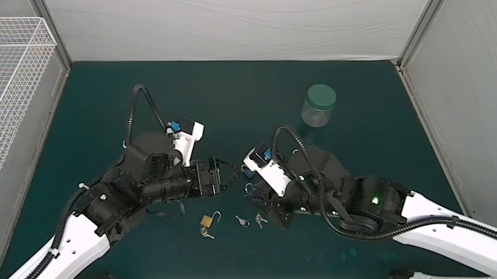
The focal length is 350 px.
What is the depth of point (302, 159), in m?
0.56
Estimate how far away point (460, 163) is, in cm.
101.1
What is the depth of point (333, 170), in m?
0.53
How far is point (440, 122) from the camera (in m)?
1.10
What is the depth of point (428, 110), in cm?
116.4
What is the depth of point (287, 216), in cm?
63.4
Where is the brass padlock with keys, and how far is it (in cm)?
(206, 222), 87.5 cm
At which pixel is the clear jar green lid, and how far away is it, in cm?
(316, 110), 102.7 cm
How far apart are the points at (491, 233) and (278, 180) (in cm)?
30.4
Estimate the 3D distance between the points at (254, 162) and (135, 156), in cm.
21.1
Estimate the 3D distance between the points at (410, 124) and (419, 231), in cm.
70.1
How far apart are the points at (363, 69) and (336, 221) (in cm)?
83.5
